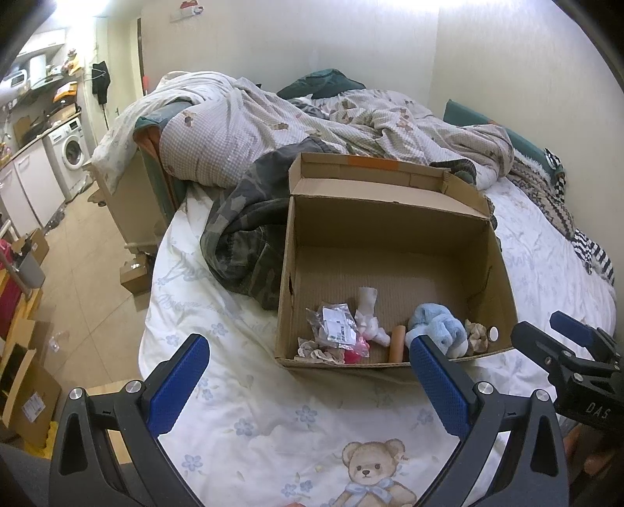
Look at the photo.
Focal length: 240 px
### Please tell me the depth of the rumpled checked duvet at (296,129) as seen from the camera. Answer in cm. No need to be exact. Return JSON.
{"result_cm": 54}

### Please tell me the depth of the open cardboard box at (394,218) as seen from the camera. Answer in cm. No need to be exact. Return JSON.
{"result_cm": 29}

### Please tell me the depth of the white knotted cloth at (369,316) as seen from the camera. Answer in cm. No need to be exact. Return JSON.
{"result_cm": 29}

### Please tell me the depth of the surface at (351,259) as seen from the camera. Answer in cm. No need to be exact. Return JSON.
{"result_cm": 35}

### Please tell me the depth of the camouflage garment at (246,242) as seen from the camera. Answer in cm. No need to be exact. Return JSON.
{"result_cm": 34}

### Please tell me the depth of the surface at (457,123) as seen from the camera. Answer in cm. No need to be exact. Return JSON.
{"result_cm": 111}

